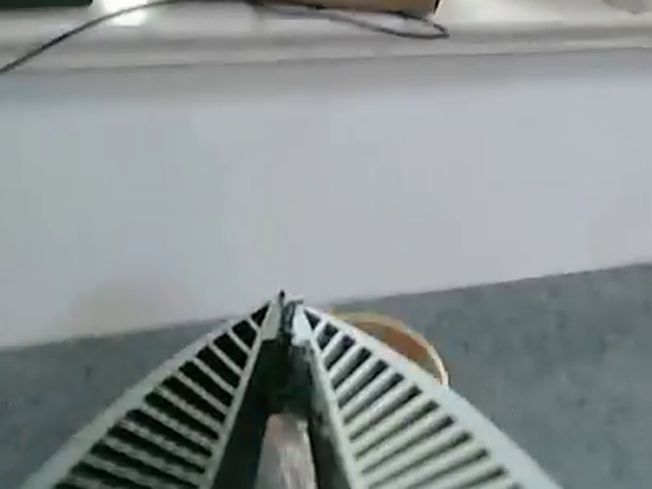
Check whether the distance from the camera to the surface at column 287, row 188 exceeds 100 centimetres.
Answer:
No
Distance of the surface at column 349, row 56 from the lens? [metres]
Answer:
Approx. 0.475 metres
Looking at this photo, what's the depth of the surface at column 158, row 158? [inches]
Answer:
Approx. 20.0 inches
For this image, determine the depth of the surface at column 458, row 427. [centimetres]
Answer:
Approx. 9.8 centimetres
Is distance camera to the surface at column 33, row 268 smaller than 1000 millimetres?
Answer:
Yes
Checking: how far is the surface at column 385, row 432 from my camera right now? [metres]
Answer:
Approx. 0.099 metres
